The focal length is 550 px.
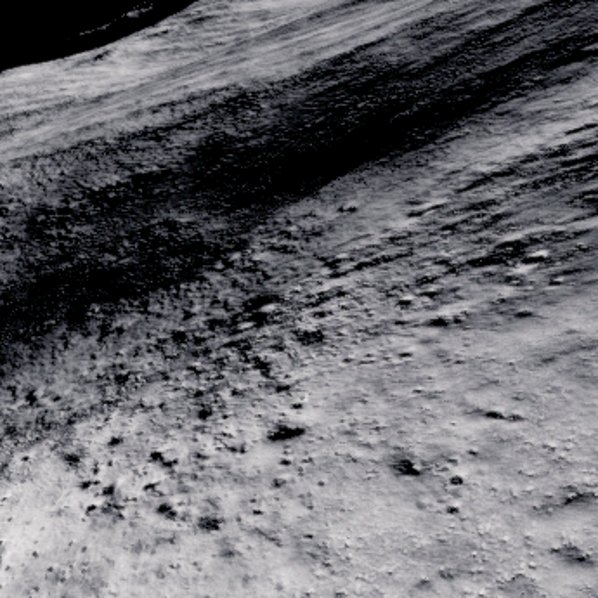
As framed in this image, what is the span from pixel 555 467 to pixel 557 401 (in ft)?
5.99

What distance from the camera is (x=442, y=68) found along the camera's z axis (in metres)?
47.7

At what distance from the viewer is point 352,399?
593 inches

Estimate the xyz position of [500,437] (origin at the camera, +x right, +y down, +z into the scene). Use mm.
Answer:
(3994, 2720, 10537)

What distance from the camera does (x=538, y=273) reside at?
15.6 metres

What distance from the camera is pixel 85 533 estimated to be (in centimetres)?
1650

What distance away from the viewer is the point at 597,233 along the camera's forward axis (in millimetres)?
15753

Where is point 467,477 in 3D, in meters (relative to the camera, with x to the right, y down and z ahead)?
(3.17, 3.32, 10.05)

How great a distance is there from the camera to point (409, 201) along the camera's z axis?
1147 inches

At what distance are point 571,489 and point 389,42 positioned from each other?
232 ft

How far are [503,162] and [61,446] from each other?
24.3m

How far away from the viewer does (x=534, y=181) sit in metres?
22.0

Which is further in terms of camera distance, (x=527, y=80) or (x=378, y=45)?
(x=378, y=45)

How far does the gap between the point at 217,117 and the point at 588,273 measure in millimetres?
69839

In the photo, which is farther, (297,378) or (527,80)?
(527,80)

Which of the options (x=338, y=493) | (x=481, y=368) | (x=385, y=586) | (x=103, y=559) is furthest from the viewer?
(x=103, y=559)

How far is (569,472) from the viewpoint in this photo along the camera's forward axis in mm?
8859

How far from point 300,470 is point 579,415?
6.50 meters

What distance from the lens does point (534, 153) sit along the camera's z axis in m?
24.8

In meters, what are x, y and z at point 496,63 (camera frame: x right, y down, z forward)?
(15.43, -18.27, 41.29)

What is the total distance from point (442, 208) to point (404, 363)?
12432mm

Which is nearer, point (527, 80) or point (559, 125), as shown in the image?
point (559, 125)

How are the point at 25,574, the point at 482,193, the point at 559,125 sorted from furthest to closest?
1. the point at 559,125
2. the point at 482,193
3. the point at 25,574
